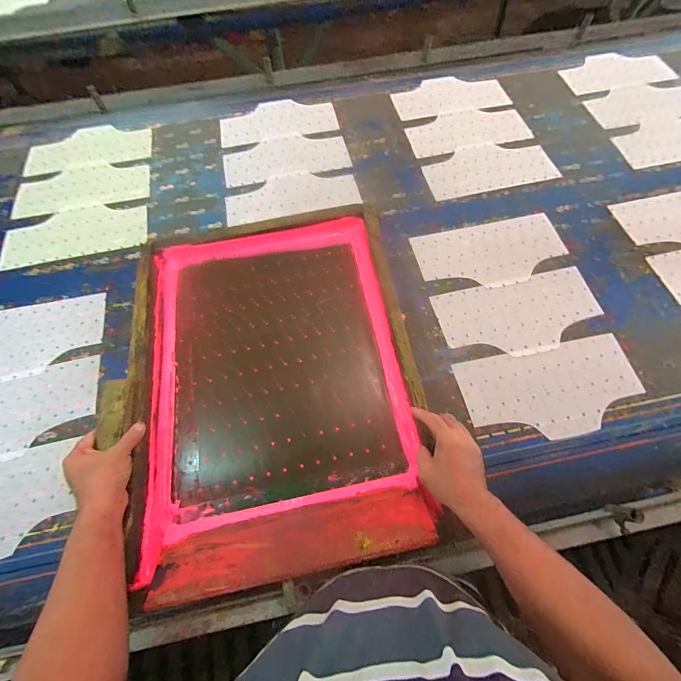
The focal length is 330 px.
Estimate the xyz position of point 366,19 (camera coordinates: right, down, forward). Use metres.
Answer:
(0.111, -1.391, 1.434)

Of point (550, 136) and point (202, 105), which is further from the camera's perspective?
point (202, 105)

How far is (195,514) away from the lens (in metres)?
0.545

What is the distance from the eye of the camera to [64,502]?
57.5cm

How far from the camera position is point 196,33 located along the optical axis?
139.7 centimetres

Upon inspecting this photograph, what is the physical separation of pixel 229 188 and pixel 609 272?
2.986ft

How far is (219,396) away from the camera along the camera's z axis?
24.63 inches

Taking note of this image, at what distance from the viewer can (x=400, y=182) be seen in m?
0.842

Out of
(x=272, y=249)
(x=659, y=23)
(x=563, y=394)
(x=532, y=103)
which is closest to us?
(x=563, y=394)

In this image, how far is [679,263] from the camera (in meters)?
0.721

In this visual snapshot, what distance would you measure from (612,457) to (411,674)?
0.544 meters

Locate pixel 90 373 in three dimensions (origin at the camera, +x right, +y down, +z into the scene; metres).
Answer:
(-0.498, 0.065, 0.658)

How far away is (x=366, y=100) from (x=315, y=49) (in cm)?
78.2

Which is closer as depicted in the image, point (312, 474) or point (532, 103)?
point (312, 474)

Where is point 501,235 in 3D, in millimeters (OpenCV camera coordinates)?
(368, -241, 756)

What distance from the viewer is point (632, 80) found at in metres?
1.014

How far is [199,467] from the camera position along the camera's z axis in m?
0.579

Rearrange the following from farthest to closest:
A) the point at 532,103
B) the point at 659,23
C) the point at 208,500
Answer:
the point at 659,23, the point at 532,103, the point at 208,500

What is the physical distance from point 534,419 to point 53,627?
2.410ft

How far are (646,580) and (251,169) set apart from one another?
2200 millimetres

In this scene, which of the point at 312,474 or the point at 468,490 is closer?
the point at 468,490

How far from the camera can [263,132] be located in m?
0.930

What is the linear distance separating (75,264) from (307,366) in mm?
611
